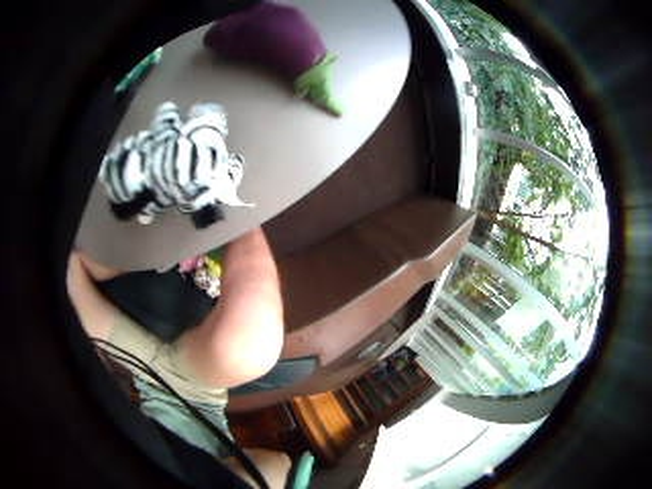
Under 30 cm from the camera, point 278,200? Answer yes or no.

yes

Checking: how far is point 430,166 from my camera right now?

98.8 cm

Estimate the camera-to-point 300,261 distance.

78.3 cm

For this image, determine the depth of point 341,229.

91.0 cm

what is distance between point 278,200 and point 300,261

60.7 cm

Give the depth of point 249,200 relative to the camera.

19.2 cm

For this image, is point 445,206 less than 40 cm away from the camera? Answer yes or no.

no

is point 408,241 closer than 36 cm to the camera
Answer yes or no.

no

